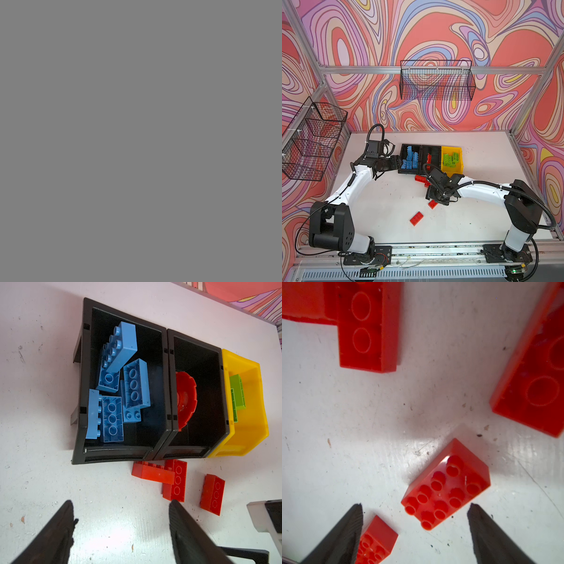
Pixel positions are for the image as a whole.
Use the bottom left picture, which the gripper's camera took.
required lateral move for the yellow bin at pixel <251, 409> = right
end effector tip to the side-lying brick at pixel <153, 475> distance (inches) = 6.3
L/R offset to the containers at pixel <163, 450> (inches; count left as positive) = -2.5
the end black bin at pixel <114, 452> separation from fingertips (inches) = 4.7
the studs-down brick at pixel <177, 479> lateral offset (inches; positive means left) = -3.9
